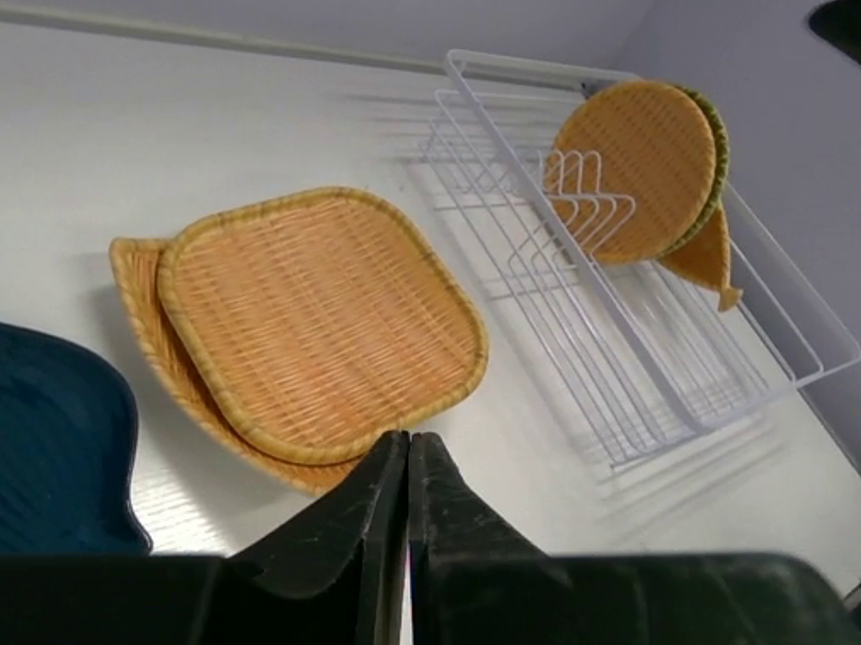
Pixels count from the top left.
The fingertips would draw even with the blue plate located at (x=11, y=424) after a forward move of 119mm.
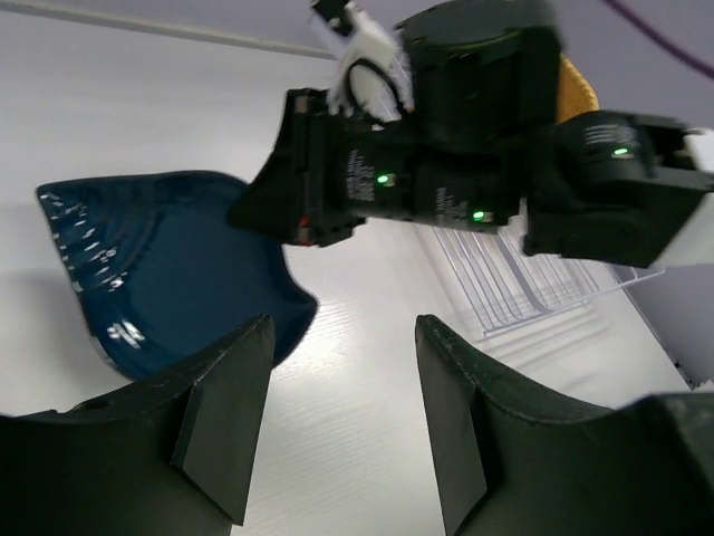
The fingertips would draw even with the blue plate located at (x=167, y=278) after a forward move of 122mm.
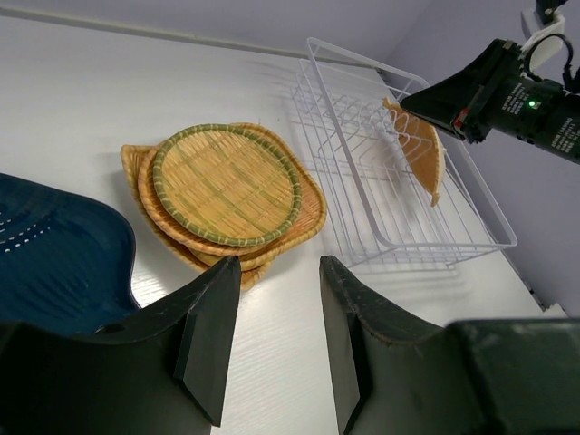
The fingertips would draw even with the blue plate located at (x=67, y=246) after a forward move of 119mm.
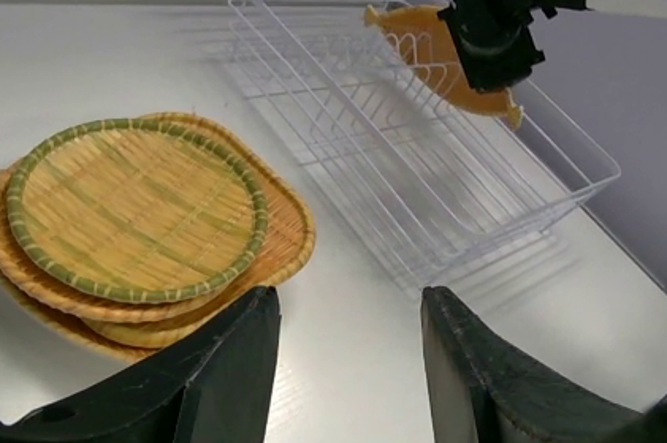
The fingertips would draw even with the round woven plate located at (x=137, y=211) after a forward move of 216mm.
